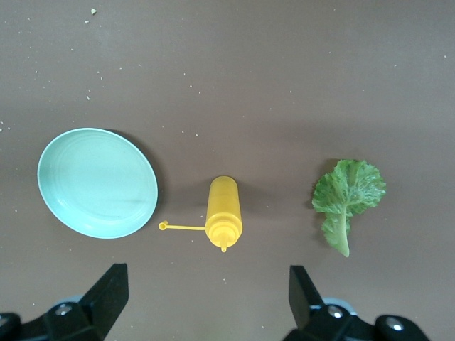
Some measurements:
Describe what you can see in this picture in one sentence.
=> A light blue plate, a yellow squeeze bottle and a green lettuce leaf lie on a grey surface speckled with small white bits, with two black gripper fingers at the bottom edge.
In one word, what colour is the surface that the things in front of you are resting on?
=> Grey
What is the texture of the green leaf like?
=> The leaf is crinkled, with pale veins branching from its stem.
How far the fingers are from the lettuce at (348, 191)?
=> Roughly 0.36 m
